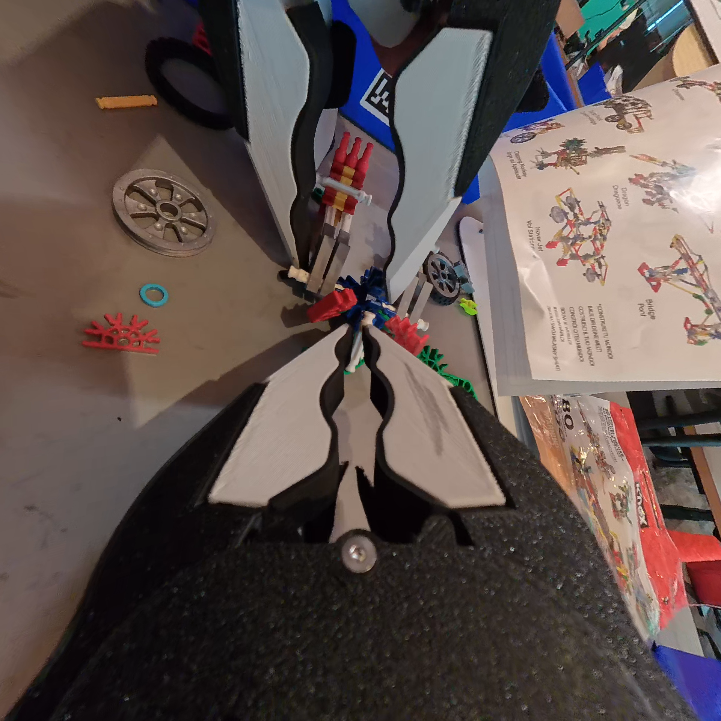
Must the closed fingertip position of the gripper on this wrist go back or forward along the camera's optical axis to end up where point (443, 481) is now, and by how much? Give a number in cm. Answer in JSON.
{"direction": "back", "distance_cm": 8.5}

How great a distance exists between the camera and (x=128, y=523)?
6.0 cm

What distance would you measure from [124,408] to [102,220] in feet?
0.252

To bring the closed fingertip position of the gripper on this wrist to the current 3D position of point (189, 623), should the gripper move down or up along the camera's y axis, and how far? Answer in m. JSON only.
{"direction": "down", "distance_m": 0.053}

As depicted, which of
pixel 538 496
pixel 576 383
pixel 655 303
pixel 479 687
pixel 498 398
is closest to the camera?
pixel 479 687

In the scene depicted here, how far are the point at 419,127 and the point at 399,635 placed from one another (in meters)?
0.126

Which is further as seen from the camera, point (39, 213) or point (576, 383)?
point (576, 383)

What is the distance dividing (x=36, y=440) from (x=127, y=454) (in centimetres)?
2.4

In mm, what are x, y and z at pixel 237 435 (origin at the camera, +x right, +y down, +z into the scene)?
(-32, 19, 78)

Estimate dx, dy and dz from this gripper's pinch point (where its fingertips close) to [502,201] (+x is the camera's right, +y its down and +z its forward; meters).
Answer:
(0.073, -0.067, 0.004)

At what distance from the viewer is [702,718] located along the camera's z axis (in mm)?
231

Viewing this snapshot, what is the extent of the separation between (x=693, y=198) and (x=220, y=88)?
251 millimetres

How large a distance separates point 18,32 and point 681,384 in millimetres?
316

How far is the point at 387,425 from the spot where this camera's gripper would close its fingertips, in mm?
78

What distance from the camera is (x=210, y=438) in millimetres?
77

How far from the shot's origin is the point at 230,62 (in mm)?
99

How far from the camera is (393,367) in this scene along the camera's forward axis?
0.105m

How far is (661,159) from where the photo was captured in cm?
15.2

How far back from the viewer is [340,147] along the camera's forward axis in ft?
0.528

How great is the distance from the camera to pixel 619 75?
1803 mm

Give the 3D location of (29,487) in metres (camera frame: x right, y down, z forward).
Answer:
(-0.102, 0.039, 0.093)

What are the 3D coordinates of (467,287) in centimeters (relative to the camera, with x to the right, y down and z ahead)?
(9.2, -6.2, 25.8)

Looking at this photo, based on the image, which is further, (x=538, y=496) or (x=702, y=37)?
(x=702, y=37)

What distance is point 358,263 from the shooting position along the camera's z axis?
0.662ft

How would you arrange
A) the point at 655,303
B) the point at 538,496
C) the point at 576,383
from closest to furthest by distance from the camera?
the point at 538,496 → the point at 655,303 → the point at 576,383

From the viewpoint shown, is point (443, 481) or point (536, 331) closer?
point (443, 481)

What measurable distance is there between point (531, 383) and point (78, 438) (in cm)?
22.9
